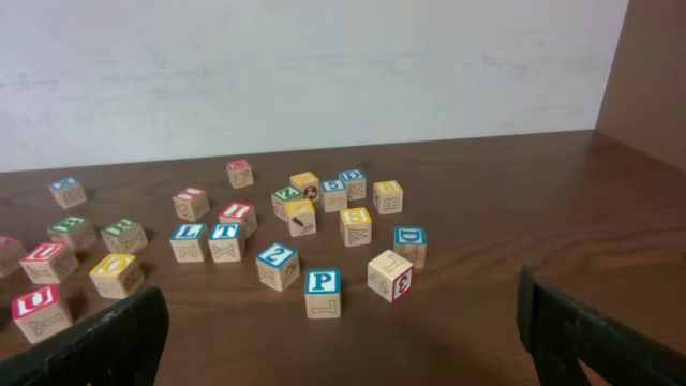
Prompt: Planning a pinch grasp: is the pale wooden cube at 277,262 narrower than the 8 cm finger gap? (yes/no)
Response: yes

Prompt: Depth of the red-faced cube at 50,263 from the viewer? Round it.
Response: roughly 34 cm

